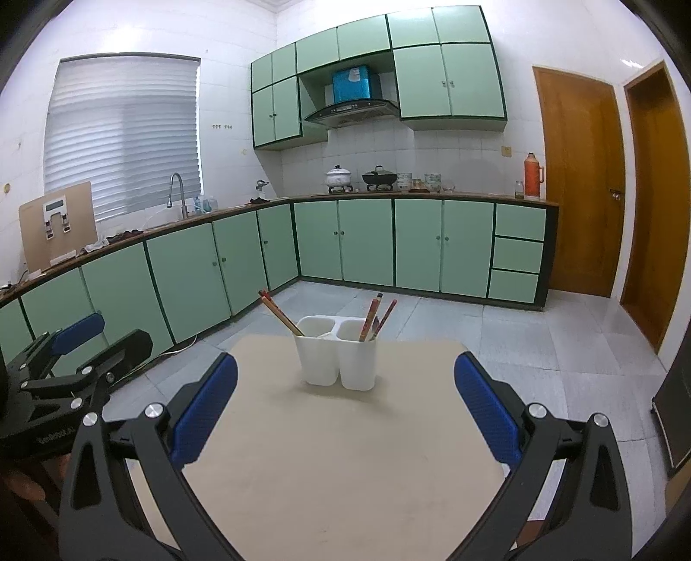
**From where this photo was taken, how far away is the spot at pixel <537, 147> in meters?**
1.54

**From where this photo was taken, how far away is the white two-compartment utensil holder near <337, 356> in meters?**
0.46

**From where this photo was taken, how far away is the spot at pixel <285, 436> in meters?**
0.37

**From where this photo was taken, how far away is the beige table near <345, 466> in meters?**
0.32

